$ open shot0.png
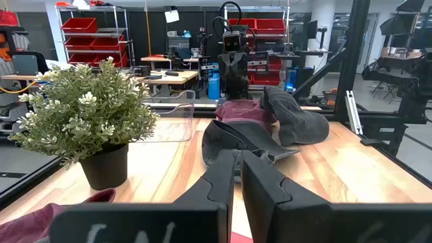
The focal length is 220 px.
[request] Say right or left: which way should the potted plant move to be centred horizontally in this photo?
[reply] right
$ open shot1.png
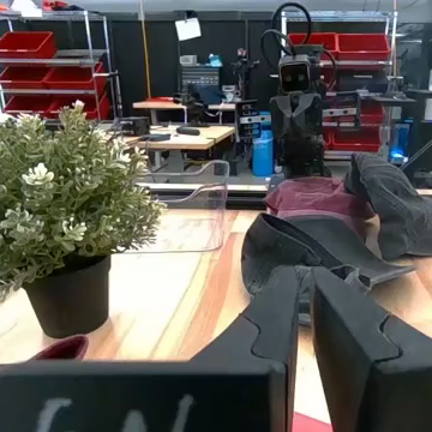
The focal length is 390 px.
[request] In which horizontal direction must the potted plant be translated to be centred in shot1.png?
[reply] right
